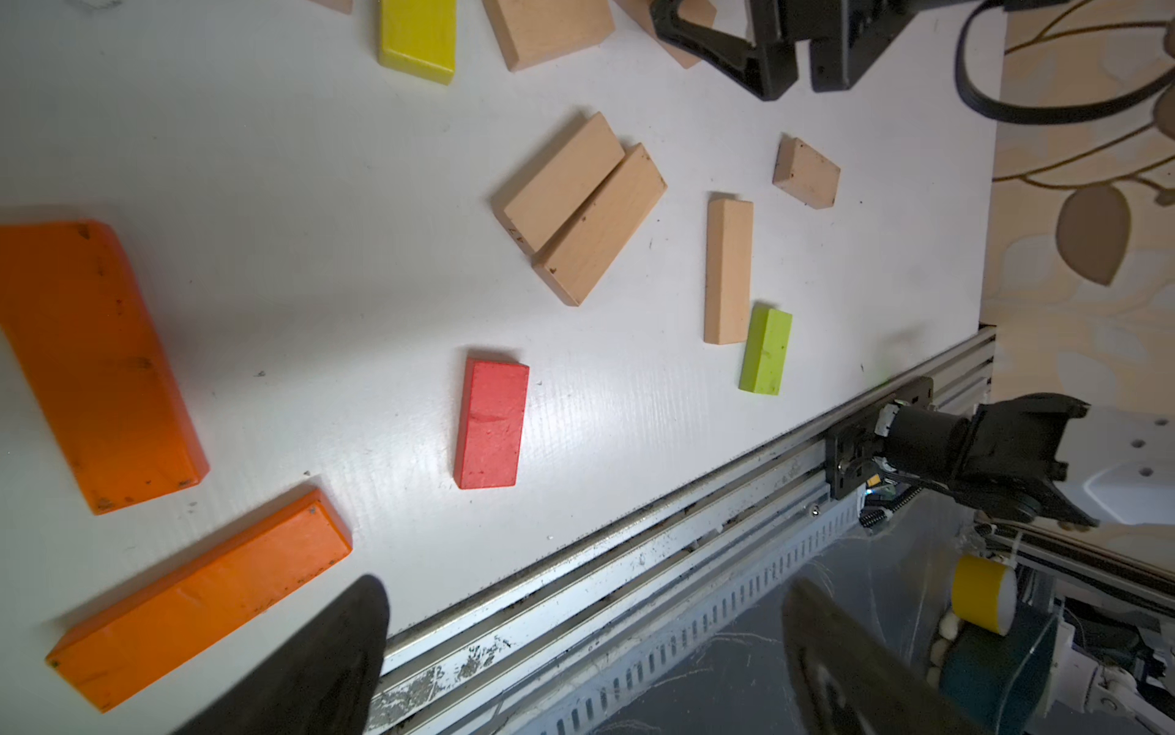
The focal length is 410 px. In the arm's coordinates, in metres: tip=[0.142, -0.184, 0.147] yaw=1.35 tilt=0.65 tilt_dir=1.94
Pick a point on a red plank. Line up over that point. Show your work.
Red plank: at (490, 422)
Where the gripper would land: (444, 444)
Offset right in the picture: about 0.019 m
Offset up in the picture: about 0.010 m
Picture right, in the arm's axes = (cos(yaw), sin(yaw)) = (cos(1.35), sin(1.35)) = (0.219, 0.976)
Picture up, in the arm's axes = (-sin(yaw), cos(yaw)) = (-0.976, 0.219)
Move = offset right * picture right + offset up * picture up = 0.019 * (0.219, 0.976) + 0.010 * (-0.976, 0.219) = (-0.006, 0.021) m
Target = tip + move = (0.142, -0.184) + (-0.006, 0.021) = (0.136, -0.163) m
Length of the move = sqrt((-0.006)^2 + 0.021^2) = 0.022 m
Lined up before moving (within 0.02 m)? 0.022 >= 0.02, so no
